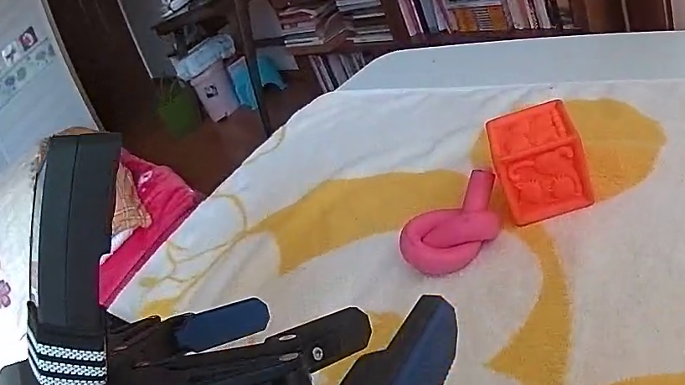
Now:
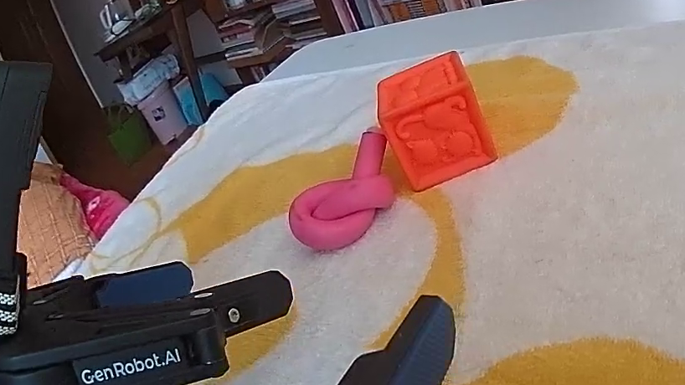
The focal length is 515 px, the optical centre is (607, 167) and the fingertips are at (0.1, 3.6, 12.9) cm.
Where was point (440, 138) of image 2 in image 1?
[547, 182]
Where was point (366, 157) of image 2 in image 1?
[476, 192]
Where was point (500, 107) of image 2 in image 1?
[596, 150]
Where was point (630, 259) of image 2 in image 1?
out of view
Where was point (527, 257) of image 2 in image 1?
[627, 296]
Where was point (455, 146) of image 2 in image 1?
[560, 190]
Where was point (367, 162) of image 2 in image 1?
[477, 197]
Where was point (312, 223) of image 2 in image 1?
[423, 249]
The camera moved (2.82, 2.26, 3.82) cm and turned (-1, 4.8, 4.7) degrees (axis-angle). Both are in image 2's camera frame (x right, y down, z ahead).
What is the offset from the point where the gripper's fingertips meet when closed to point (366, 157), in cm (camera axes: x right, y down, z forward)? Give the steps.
Same point in image 1: (476, 192)
Lens distortion: too large to triangulate
Depth by eye ≈ 25.8 cm
Right of the camera ≈ -13.1 cm
Down from the camera ≈ -0.6 cm
From the fingertips = (right, down, depth) - fingertips = (-13.1, -0.6, 25.8) - (0.1, 3.6, 12.9) = (-13.2, -4.2, 12.9) cm
Between the fingers? no
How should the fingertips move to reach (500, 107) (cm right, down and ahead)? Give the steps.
Same point in image 1: (596, 150)
Lens distortion: small
With the camera's turn undone = (596, 150) rotated by (1, -4.8, -4.7) degrees = (551, 144)
Parallax in x = 551 - 500 = 51 px
Pixels from centre = 551 - 607 = -56 px
Depth = (focal length × move right - pixels from centre × move ahead) / parallax = (515 × 2.82 - (-56) × 3.82) / 51 = (1452.3 - (-213.92)) / 51 = 1666.22 / 51 = 32.7 cm
Right of the camera ≈ -6.9 cm
Down from the camera ≈ -3.9 cm
From the fingertips = (right, down, depth) - fingertips = (-6.9, -3.9, 32.7) - (0.1, 3.6, 12.9) = (-7.0, -7.5, 19.8) cm
Between the fingers? no
